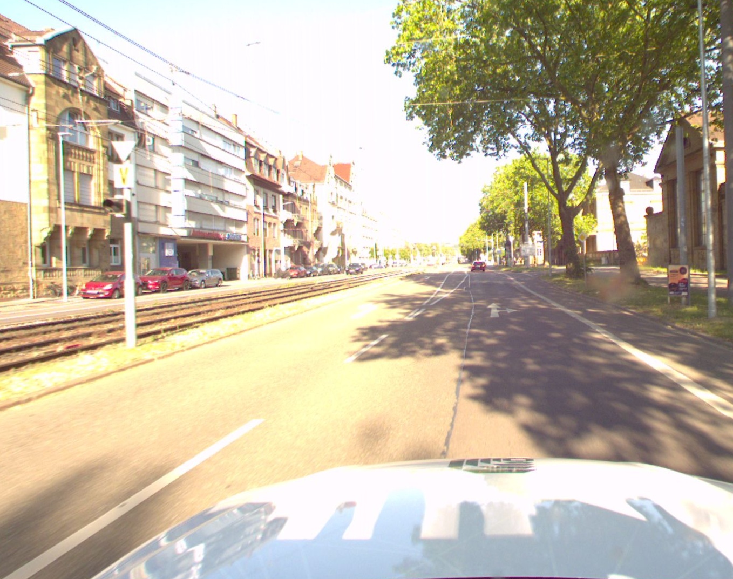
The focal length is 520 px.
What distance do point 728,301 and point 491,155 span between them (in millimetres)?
17724

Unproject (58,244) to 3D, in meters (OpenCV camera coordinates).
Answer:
(-17.39, -2.79, 35.67)

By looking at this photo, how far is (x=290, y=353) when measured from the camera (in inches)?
374

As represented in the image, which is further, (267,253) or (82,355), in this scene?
(267,253)

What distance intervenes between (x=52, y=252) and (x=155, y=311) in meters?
17.7

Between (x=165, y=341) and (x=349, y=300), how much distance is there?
10.7 m

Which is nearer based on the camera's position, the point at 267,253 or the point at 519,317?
the point at 519,317

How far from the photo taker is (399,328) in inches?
479

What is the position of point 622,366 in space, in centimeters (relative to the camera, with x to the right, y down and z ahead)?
(369, 112, 697)

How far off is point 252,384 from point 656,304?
1267 cm

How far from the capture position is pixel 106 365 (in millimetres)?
8666

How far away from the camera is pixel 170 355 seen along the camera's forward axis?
9.59m

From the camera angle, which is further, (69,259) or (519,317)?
(69,259)

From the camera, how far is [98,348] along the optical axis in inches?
457

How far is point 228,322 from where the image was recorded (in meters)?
14.2

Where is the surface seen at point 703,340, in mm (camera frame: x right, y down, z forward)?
(6518, 1021, 9049)

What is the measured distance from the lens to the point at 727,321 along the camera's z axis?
9787mm

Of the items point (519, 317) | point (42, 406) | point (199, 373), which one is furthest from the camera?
point (519, 317)

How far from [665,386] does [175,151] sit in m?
49.3

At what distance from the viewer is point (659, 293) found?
17209 millimetres

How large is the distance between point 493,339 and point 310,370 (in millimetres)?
3949

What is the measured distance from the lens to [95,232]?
38696mm

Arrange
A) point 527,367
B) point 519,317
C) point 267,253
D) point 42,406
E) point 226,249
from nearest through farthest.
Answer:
point 42,406, point 527,367, point 519,317, point 226,249, point 267,253
